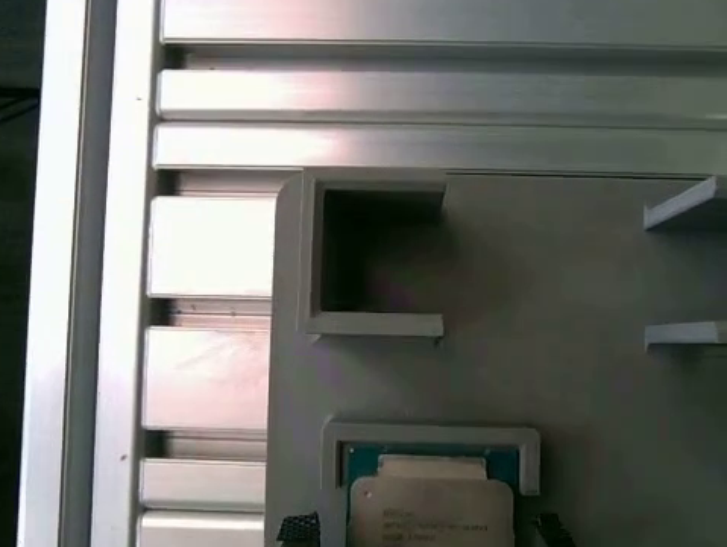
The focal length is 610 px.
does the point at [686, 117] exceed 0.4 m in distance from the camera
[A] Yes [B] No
B

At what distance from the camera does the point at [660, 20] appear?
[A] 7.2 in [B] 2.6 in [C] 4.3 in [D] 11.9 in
A

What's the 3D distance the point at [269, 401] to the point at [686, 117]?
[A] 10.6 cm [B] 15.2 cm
B

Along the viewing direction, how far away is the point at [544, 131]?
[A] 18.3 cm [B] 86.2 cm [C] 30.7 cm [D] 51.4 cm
A

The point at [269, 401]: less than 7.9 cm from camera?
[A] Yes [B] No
B

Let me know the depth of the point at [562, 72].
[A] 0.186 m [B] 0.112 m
A

